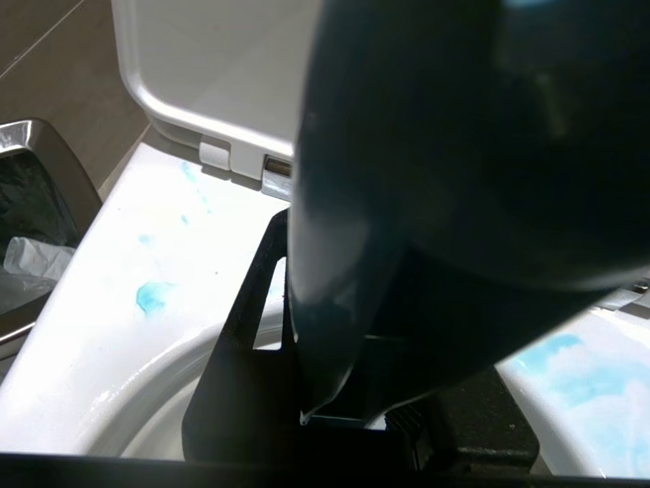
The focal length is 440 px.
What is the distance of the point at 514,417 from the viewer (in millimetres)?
77

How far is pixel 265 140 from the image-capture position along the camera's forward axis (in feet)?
0.778

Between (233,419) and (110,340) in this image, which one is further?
(110,340)

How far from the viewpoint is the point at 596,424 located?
231 millimetres

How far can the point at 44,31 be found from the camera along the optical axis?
52.8 cm

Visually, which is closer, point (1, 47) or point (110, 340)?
point (110, 340)

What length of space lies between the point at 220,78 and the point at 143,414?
18.2 centimetres

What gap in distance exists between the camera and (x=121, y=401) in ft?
0.678

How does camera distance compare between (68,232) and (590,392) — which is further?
(68,232)

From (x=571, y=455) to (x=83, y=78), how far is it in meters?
0.719

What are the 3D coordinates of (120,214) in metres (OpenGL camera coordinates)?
(-0.123, 0.018, -0.253)

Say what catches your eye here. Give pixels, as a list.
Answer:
- toilet brush (437, 135)

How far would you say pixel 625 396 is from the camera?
0.793ft

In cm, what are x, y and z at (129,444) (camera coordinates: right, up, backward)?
(-10.7, -11.0, -23.0)

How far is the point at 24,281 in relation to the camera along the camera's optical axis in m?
0.429

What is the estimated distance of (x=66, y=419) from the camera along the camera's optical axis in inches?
7.76

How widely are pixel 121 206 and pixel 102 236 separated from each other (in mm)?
22

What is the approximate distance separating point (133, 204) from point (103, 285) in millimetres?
54
